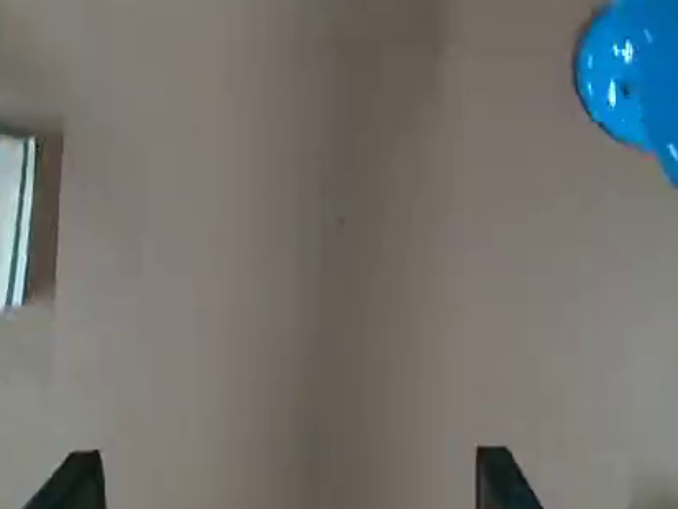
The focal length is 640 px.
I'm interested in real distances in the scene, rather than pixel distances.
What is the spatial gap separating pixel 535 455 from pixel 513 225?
214 millimetres

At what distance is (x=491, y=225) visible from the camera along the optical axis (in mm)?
588

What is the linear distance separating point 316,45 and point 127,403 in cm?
39.7

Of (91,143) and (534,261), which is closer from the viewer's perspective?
(534,261)

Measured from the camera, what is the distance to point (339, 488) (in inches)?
24.32

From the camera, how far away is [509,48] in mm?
576

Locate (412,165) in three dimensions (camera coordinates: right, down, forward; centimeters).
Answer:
(6.8, -8.4, 59.2)

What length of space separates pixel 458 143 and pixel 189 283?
0.290m

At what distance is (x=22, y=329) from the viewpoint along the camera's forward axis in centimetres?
64.4

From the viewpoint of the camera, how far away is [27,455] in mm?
651

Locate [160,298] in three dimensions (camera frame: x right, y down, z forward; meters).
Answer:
(-0.177, 0.042, 0.626)

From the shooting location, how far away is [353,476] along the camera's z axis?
2.020ft

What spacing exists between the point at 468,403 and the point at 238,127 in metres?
0.340

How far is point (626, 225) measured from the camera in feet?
1.887

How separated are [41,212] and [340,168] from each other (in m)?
0.306

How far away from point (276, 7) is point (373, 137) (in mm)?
156

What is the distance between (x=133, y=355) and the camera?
63.2 cm

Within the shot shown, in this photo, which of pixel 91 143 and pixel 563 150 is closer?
pixel 563 150

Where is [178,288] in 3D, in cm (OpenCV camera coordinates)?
(-15.8, 3.3, 62.4)

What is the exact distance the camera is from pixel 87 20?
0.617 m

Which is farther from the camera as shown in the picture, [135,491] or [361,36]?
[135,491]
